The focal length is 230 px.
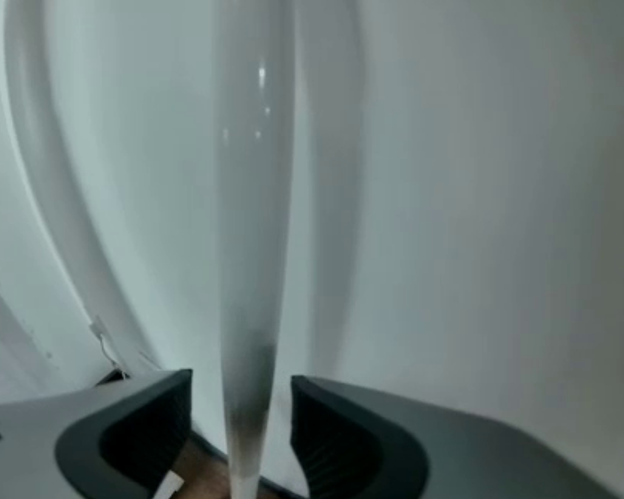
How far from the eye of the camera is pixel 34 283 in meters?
0.30

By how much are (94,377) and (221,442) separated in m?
0.43

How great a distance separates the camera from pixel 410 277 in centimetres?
9.2

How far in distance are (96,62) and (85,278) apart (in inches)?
14.69

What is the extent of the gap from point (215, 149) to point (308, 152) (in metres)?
0.04

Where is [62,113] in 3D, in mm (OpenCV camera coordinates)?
(-223, -137, 121)

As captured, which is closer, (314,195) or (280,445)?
(314,195)

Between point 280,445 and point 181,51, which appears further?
point 280,445

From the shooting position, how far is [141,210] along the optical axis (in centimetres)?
13.5

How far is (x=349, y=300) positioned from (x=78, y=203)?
296 millimetres

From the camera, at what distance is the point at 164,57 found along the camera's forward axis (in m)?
0.08

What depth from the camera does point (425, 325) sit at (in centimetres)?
9.7

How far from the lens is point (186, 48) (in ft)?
0.25

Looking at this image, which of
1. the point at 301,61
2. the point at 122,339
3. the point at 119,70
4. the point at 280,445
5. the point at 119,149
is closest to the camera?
the point at 301,61

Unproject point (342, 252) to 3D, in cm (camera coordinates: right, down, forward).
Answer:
(1.2, 0.1, 9.8)

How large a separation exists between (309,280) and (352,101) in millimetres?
75

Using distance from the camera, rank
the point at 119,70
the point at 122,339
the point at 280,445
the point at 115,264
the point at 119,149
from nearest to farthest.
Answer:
the point at 119,70 < the point at 119,149 < the point at 115,264 < the point at 280,445 < the point at 122,339

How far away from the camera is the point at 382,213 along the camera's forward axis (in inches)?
3.37

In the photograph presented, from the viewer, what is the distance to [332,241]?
0.319 ft

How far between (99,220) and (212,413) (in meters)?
0.33

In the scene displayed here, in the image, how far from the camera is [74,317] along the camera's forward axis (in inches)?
15.08

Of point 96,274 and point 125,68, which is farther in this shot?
point 96,274

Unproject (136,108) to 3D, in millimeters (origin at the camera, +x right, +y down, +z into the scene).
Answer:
(-95, -84, 98)
